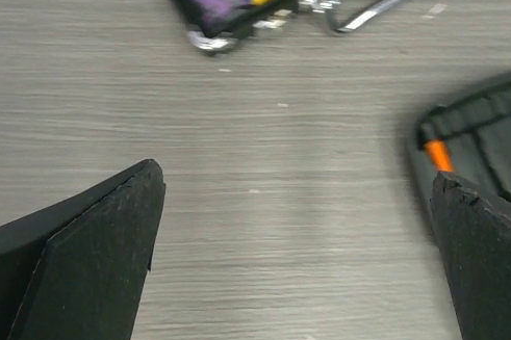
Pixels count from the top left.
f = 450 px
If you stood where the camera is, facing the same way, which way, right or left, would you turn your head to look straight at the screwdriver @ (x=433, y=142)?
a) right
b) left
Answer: a
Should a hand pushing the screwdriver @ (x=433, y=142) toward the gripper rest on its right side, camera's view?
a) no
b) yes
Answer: b
